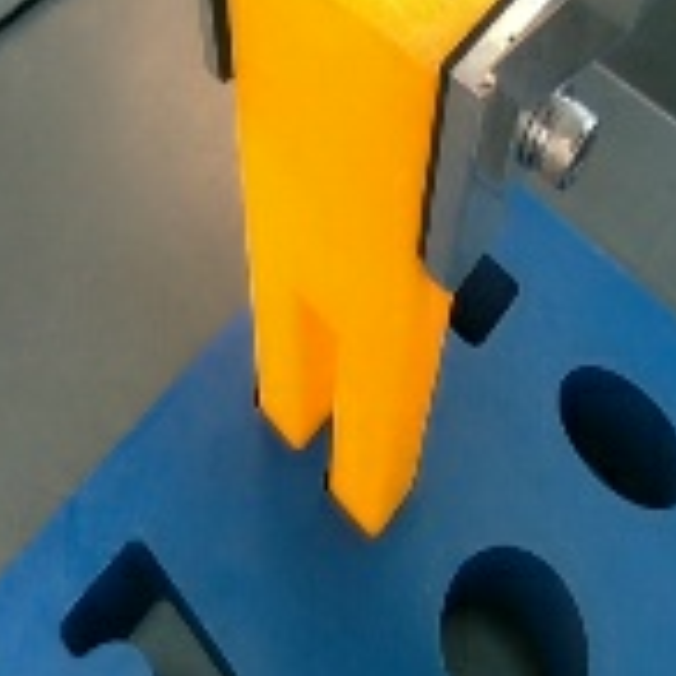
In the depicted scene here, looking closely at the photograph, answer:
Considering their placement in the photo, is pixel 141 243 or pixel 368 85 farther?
pixel 141 243

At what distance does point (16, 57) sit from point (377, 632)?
297mm

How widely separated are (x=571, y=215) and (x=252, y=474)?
0.190 m

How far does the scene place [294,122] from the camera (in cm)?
14.0

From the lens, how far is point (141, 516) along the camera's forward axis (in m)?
0.226

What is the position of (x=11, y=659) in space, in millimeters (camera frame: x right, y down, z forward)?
(-94, 70, 208)

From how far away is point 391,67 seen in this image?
0.113 meters

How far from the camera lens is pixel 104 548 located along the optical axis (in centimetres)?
22.1

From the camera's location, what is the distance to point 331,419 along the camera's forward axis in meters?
0.241

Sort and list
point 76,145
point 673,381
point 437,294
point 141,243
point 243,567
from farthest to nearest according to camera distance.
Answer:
point 76,145 > point 141,243 > point 673,381 > point 243,567 > point 437,294

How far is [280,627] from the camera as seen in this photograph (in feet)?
0.704

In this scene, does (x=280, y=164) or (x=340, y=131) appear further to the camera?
(x=280, y=164)

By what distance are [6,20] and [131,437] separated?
24.1 centimetres

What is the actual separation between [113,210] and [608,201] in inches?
9.20

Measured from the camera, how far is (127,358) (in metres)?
0.303

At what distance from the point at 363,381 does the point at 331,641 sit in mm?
71

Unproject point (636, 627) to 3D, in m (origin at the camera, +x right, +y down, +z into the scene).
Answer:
(0.087, 0.063, 0.218)

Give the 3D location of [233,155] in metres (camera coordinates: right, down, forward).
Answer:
(-0.051, -0.067, 0.348)

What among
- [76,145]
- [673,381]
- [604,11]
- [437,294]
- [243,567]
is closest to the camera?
[604,11]

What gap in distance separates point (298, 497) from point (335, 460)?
2.2 cm

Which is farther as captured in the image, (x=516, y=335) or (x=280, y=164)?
(x=516, y=335)

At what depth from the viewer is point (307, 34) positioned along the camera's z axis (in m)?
0.124

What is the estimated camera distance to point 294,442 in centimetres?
23.5
